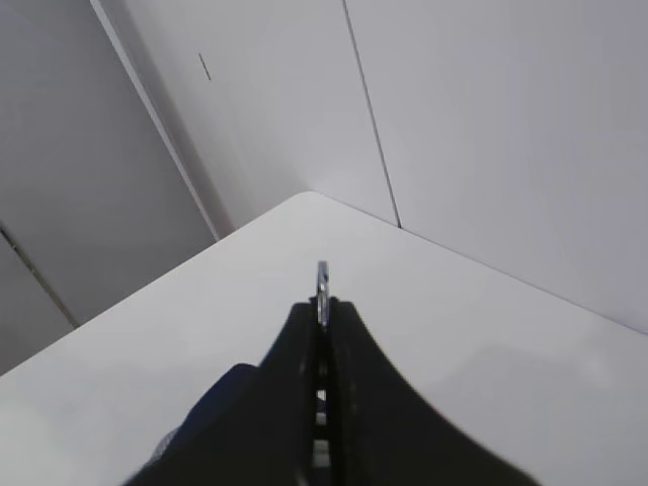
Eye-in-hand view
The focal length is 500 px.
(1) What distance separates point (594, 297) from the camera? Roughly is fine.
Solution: 41 centimeters
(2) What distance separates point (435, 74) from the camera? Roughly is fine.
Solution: 41 centimeters
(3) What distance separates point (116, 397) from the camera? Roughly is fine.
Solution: 53 centimeters
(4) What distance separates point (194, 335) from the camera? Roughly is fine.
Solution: 58 centimeters
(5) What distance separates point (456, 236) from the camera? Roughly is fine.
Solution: 51 centimeters
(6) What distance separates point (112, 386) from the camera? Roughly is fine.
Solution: 55 centimeters
